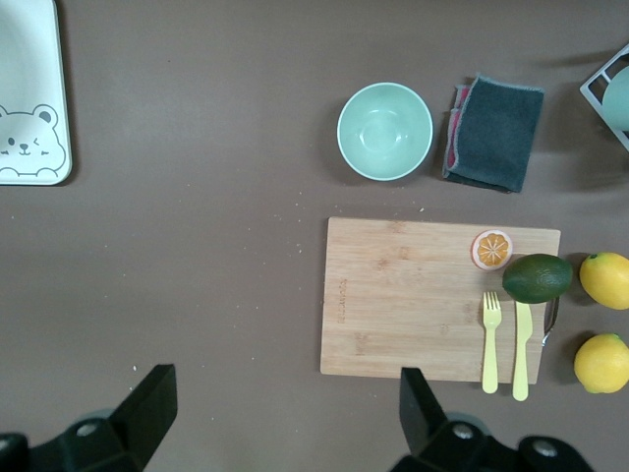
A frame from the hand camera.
Edge to edge, the green bowl seen at 385,122 spans 12 cm.
